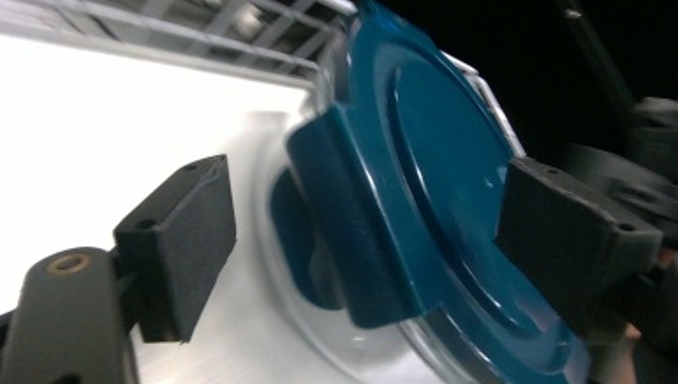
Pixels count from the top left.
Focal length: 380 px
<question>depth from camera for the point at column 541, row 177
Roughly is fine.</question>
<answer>10 cm.</answer>
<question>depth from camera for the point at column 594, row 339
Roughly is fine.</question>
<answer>8 cm.</answer>
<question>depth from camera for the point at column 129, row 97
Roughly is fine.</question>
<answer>27 cm.</answer>
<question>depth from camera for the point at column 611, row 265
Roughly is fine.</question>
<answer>8 cm.</answer>
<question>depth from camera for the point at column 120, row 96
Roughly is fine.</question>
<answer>27 cm.</answer>
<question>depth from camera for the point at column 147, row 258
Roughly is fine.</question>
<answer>7 cm.</answer>
